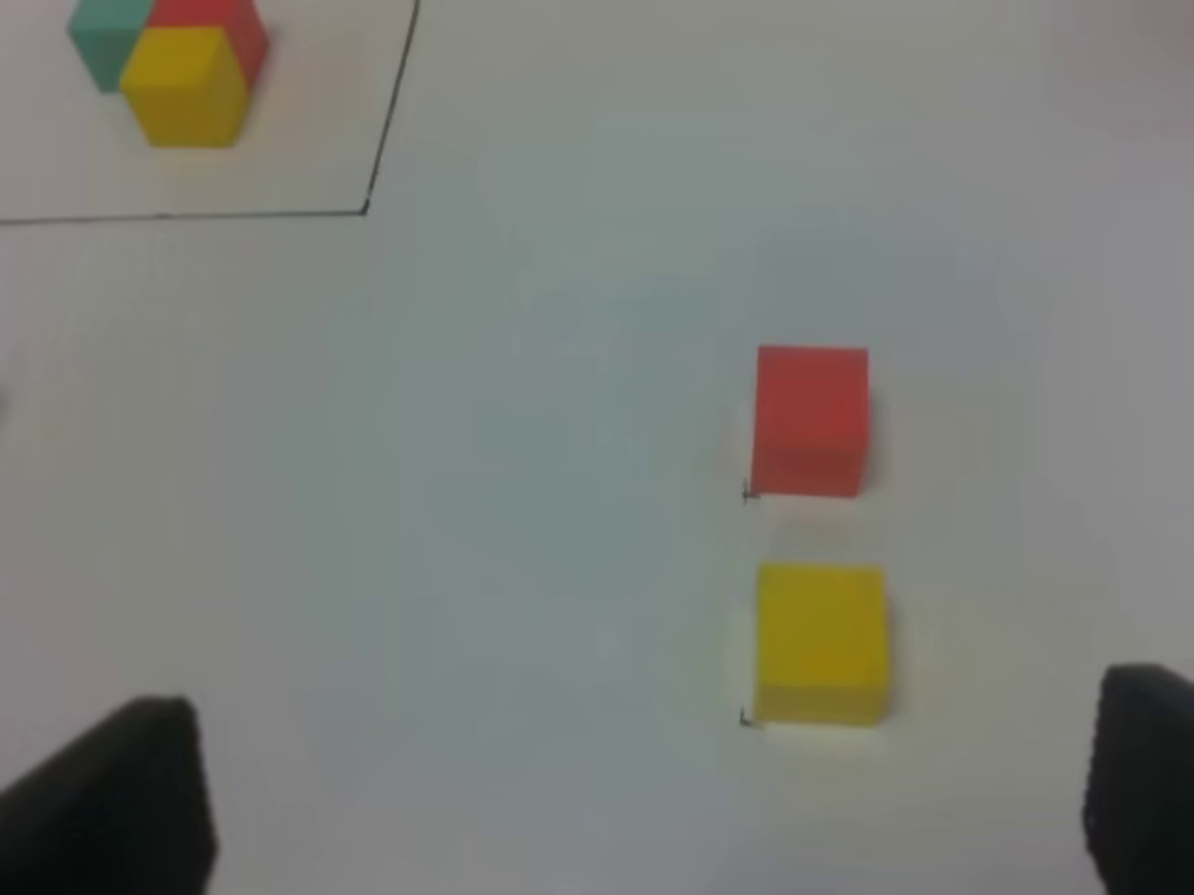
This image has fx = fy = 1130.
To shove the yellow cube @ (x=823, y=666) toward the middle of the image, which side of it do you press on, left or right? -> right
Rotate the picture 270 degrees clockwise. Does the teal cube @ (x=94, y=32) end up above or below the yellow cube @ (x=823, y=666)? -> below
Towing the yellow cube @ (x=823, y=666) and the teal cube @ (x=94, y=32) away from the lens together, is the teal cube @ (x=94, y=32) the trailing one? -> no
To tow the teal cube @ (x=94, y=32) over to the red block @ (x=810, y=392), which way should the robot drag it, left or right? -> right
